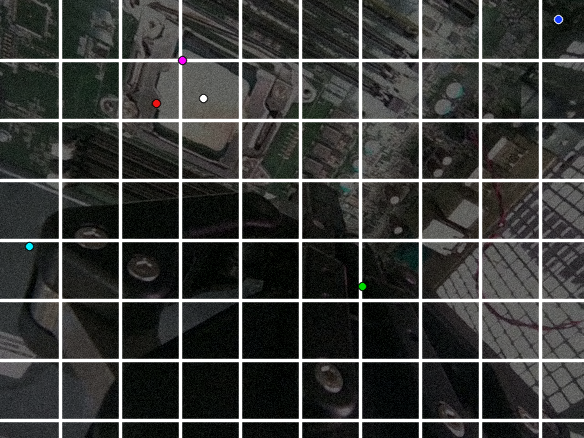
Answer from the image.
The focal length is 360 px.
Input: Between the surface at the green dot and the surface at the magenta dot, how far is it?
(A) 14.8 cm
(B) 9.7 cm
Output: (A) 14.8 cm
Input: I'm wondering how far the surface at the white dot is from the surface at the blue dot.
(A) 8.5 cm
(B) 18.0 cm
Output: (B) 18.0 cm
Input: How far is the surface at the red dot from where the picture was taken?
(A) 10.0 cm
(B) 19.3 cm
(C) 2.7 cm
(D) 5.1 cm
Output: (B) 19.3 cm
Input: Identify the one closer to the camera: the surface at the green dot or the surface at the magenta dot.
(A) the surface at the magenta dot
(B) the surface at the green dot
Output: (B) the surface at the green dot
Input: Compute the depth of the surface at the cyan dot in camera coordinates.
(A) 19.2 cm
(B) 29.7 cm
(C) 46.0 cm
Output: (A) 19.2 cm
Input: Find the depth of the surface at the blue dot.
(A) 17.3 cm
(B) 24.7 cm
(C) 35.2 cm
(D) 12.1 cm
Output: (A) 17.3 cm
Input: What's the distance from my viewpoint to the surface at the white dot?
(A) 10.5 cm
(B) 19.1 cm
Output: (B) 19.1 cm
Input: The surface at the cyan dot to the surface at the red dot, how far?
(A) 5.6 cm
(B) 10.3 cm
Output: (B) 10.3 cm
